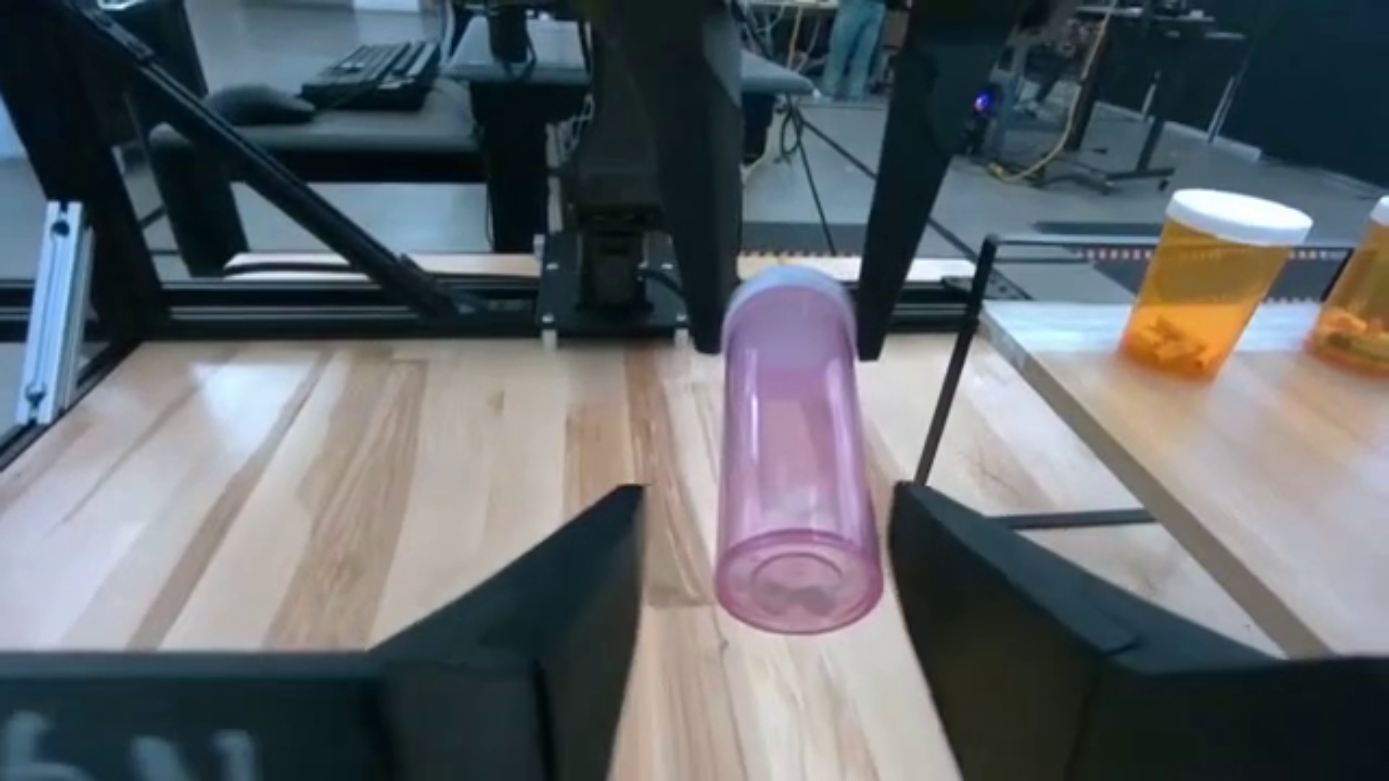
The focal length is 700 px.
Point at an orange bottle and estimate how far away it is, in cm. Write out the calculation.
Pixel: (1231, 235)
Opposite edges: (1185, 374), (1246, 195)
Size in the image = √((1246 - 1185)² + (374 - 195)²) = 189 px
True size ≈ 7.2 cm
Depth = focal length × true size / size in the image = 700 × 7.2 / 189 = 26.7 cm
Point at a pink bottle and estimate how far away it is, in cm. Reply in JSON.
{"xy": [797, 578], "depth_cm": 9.3}
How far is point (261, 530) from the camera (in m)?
0.377
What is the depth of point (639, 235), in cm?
55.6
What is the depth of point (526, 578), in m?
0.072
